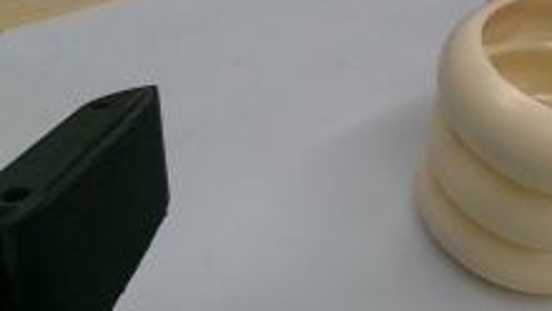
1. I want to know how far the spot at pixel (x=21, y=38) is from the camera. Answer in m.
It's roughly 0.375 meters from the lens.
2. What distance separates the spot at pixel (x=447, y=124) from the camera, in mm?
The spot at pixel (x=447, y=124) sits about 209 millimeters away.
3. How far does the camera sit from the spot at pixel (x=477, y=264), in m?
Roughly 0.226 meters from the viewpoint.
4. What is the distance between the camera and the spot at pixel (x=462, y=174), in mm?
204 millimeters.
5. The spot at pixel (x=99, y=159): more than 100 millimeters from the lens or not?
no
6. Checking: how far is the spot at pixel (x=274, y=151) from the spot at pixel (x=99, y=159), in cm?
They're about 21.5 centimeters apart.
